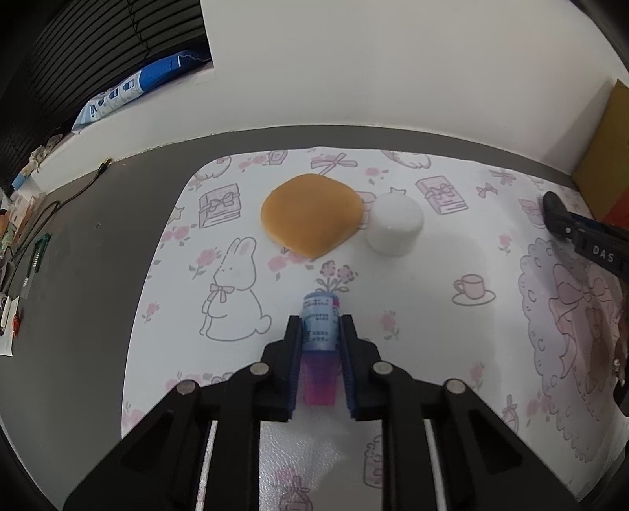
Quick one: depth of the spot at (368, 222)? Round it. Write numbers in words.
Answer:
fourteen centimetres
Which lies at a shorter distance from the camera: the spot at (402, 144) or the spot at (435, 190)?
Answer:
the spot at (435, 190)
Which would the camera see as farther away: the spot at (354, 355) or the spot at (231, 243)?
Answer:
the spot at (231, 243)
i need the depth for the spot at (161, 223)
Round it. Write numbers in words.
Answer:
eighteen centimetres
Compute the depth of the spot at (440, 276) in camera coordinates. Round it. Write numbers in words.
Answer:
fourteen centimetres
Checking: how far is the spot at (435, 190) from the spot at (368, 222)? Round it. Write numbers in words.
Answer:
eight centimetres
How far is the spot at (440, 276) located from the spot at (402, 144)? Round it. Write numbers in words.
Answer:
fifteen centimetres
